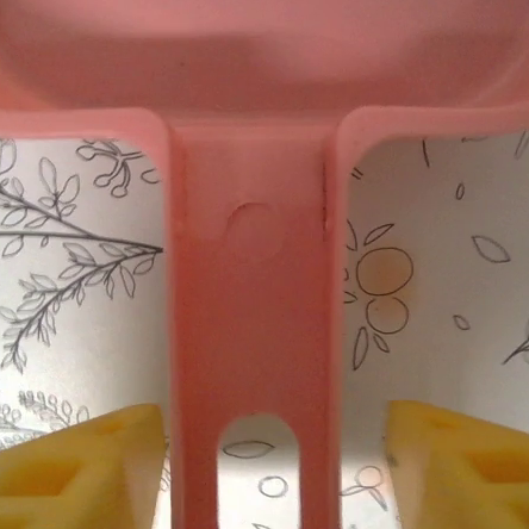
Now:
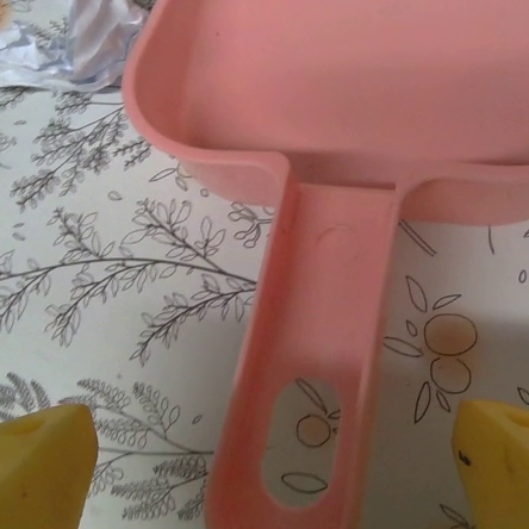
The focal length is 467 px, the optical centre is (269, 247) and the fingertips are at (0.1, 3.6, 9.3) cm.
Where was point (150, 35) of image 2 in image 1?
out of view
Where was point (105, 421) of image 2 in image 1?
out of view
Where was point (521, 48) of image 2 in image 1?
out of view
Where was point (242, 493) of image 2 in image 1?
out of view
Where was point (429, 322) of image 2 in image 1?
[361, 261]
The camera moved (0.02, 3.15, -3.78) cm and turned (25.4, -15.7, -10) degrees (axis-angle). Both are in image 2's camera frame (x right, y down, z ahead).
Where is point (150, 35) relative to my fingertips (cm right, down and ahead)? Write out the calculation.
In image 1: out of view, so can't triangulate
Depth by eye: about 14.1 cm
Right of the camera = (x - centre x) * depth / focal length = (150 - 269) * 14.1 / 467 = -3.6 cm
Down from the camera = (y - centre y) * depth / focal length = (35 - 247) * 14.1 / 467 = -6.4 cm
Offset = (right, down, depth) - fingertips = (-3.6, -6.4, 14.1) - (0.1, 3.6, 9.3) = (-3.7, -10.0, 4.8) cm
Between the fingers? no
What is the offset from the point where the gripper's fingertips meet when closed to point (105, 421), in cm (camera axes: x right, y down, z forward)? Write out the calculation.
In image 1: out of view, so can't triangulate
Depth by eye: about 13.1 cm
Right of the camera = (x - centre x) * depth / focal length = (105 - 269) * 13.1 / 467 = -4.6 cm
Down from the camera = (y - centre y) * depth / focal length = (421 - 247) * 13.1 / 467 = 4.9 cm
Offset = (right, down, depth) - fingertips = (-4.6, 4.9, 13.1) - (0.1, 3.6, 9.3) = (-4.7, 1.3, 3.8) cm
Between the fingers? no
